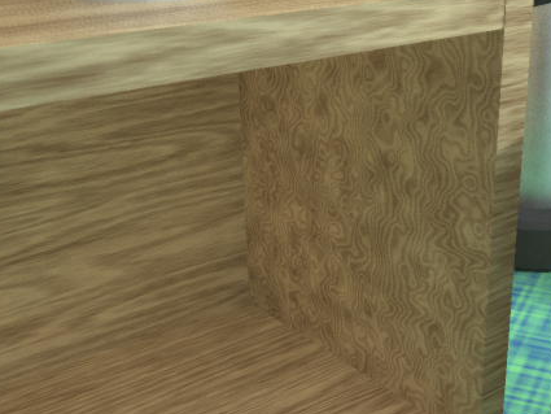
Taking point 414,300 as the reference, point 537,87 is farther away by 16.6 centimeters.
Along the camera's viewing axis, point 272,68 is 42.7 centimeters out.
The camera is separated from point 46,170 by 40.8 centimeters.
The camera sees point 121,384 at a depth of 42.1 centimeters.
The camera sees point 385,383 at a depth of 40.9 centimeters.
In camera coordinates, point 472,255 has a depth of 34.2 centimeters.
